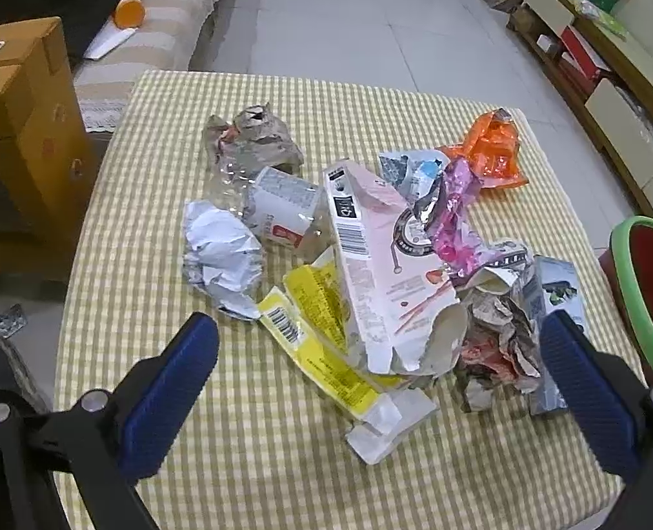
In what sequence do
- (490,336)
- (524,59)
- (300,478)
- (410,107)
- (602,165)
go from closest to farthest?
(300,478) → (490,336) → (410,107) → (602,165) → (524,59)

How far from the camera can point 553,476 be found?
0.846ft

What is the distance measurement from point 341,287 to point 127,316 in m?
0.17

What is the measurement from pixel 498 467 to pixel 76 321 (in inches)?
13.49

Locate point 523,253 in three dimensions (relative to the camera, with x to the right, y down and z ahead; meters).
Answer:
(0.160, -0.006, 0.297)

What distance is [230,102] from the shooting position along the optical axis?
41.4cm

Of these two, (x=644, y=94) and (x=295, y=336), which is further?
(x=644, y=94)

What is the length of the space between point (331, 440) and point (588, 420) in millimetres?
213

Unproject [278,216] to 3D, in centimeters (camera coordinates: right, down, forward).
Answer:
(-3.5, -3.4, 28.6)

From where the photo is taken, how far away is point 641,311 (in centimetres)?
31.6

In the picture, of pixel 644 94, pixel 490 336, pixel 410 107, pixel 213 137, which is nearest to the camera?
pixel 490 336

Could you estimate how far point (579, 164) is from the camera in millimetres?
1216

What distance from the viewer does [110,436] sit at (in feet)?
0.23

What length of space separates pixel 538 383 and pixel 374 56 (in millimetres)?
1367

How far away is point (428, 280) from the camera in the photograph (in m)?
0.23

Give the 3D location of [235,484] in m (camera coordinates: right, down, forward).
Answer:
(-0.065, 0.149, 0.234)

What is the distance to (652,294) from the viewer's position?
1.525 ft

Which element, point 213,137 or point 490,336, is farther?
point 213,137

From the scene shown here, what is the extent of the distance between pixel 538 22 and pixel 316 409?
2107mm

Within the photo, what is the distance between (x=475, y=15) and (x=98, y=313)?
2.29 metres

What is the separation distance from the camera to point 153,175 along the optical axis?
347 millimetres

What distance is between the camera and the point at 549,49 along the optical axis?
4.804ft

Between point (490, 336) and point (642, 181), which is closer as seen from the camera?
point (490, 336)
